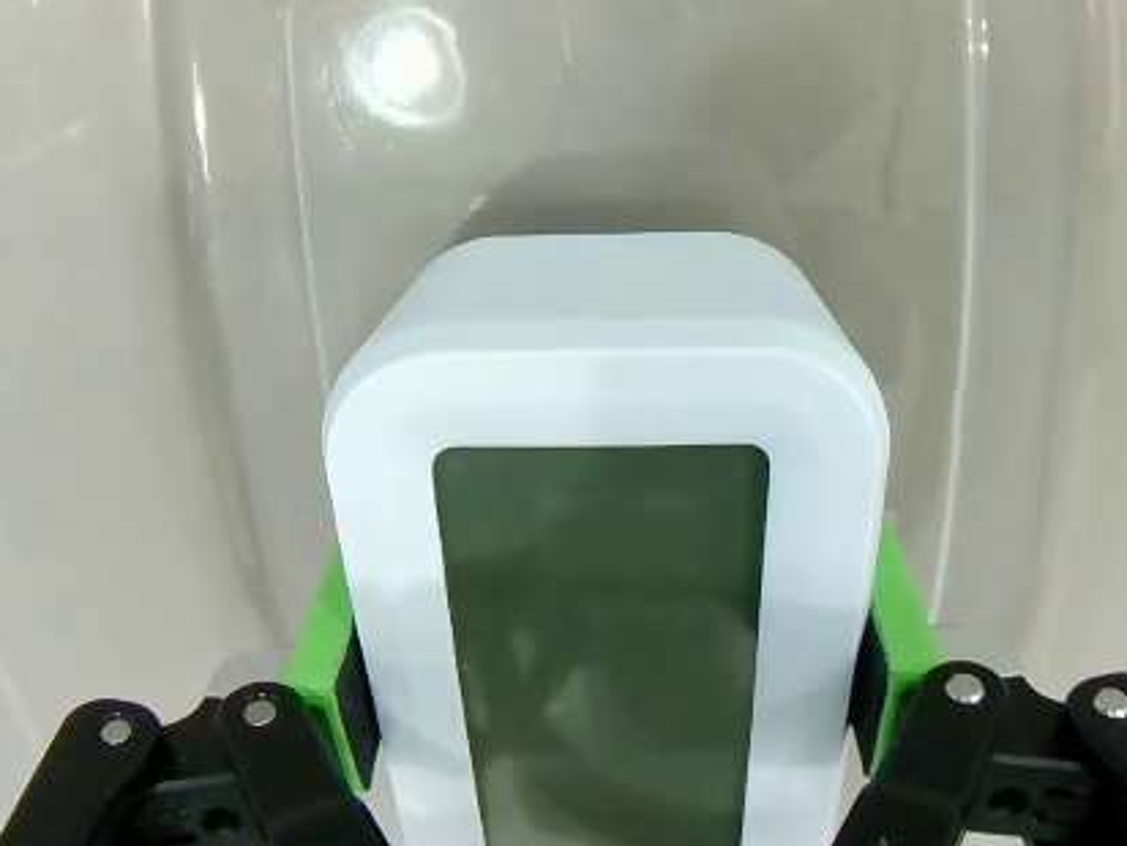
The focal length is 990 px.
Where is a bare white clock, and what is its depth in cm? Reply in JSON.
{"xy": [601, 560], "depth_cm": 10.8}
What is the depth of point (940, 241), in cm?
16.1
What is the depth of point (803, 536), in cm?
10.6
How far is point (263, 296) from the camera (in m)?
0.17
